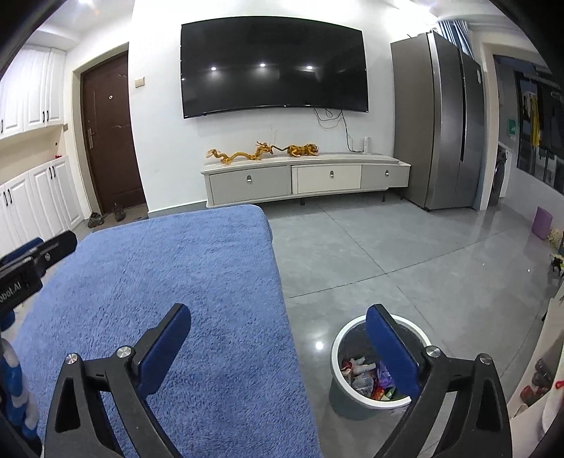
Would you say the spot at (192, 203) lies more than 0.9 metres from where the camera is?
yes

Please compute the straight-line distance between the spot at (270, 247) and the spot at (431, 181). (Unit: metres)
Estimated: 1.854 metres.

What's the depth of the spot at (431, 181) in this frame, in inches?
Estimated at 59.3 inches.

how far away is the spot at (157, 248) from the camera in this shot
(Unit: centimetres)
It's 40.5 centimetres away.

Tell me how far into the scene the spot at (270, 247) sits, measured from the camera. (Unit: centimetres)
39.0 centimetres from the camera.

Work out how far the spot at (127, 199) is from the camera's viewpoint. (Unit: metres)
The spot at (127, 199) sits about 2.074 metres away.

